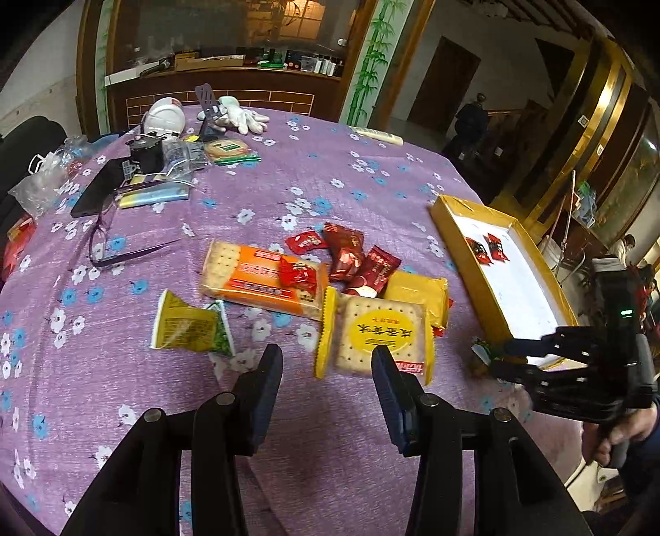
> Estimate the distance between the camera and the spot at pixel <249, 449>. Give it in inches.
2.5
> Tell me the distance from the viewpoint to the spot at pixel <454, 99>. Give it in inches.
133.9
> Please identify which of the spot at pixel <283, 109> and the spot at pixel <336, 188> is nearest the camera.
spot at pixel <336, 188>
> Please compare the spot at pixel <366, 108> and the spot at pixel <303, 375> and say which is nearer to the camera.
spot at pixel <303, 375>
> depth from camera for the spot at pixel <407, 357>
Give it in inches.
7.7
